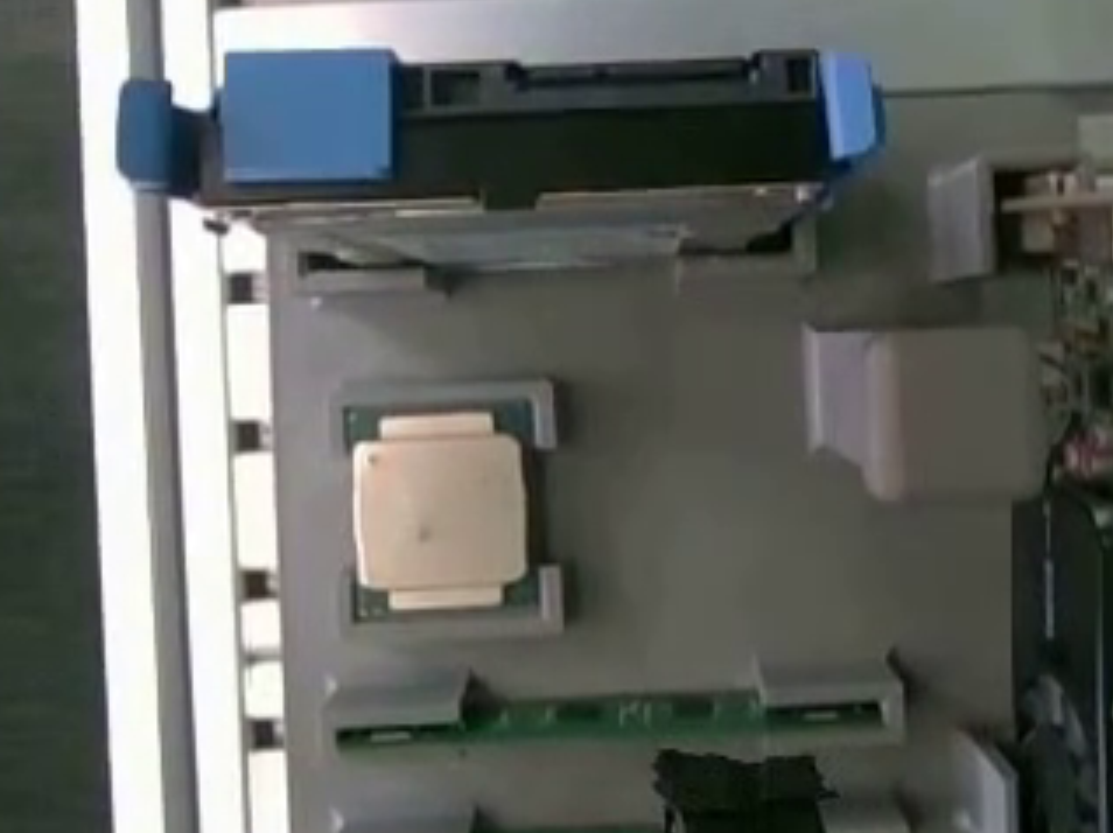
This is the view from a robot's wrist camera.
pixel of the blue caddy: 519,124
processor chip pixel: 439,505
